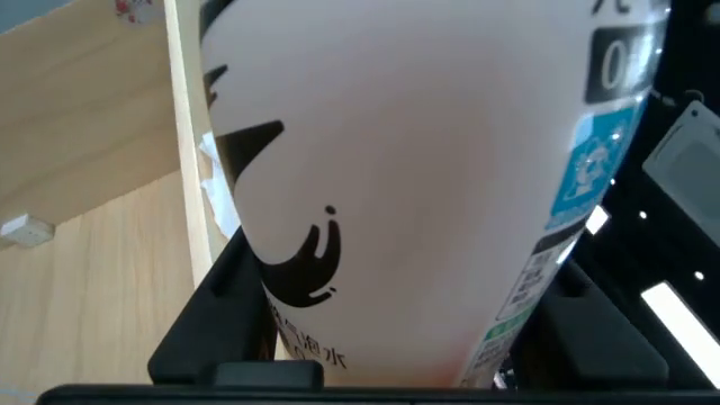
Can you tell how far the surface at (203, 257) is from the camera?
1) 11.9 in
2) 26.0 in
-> 1) 11.9 in
